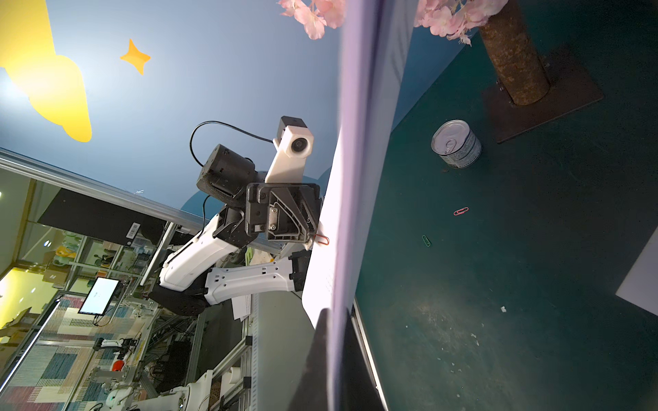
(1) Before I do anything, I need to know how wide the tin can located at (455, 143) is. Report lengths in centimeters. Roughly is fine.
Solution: ~10 centimeters
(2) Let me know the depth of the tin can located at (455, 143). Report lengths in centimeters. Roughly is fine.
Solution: ~46 centimeters
